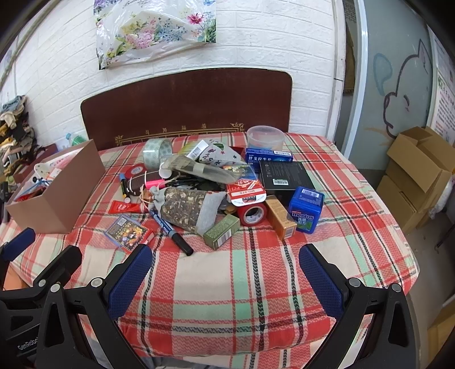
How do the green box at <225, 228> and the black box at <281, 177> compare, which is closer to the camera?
the green box
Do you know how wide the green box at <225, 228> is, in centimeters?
2.9 centimeters
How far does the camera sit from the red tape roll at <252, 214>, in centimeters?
29.8 centimeters
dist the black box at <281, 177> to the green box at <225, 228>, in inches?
6.1 inches
